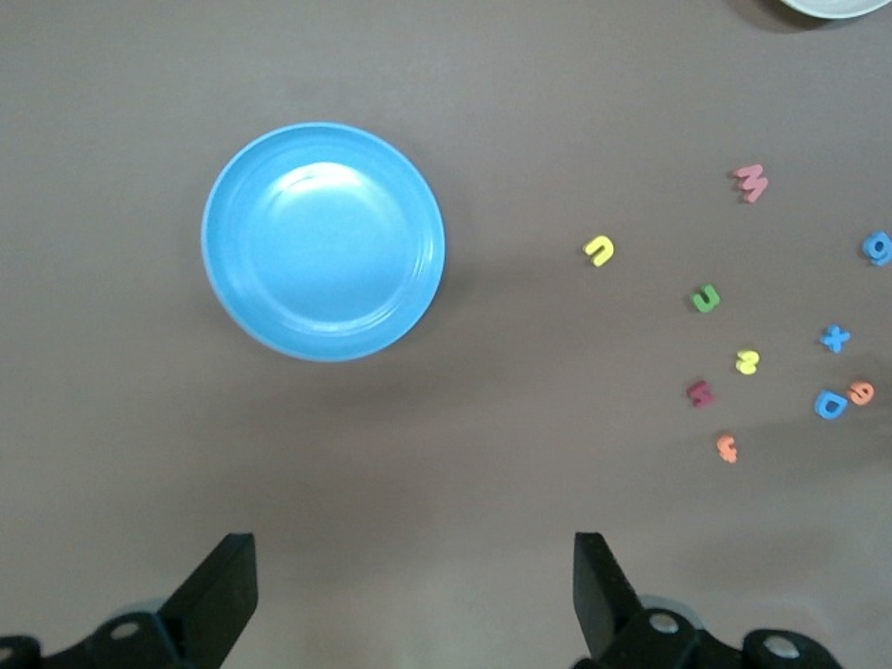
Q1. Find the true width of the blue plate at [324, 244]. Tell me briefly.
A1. Close to 19.6 cm.

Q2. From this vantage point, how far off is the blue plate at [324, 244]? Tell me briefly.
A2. Its depth is about 46.7 cm.

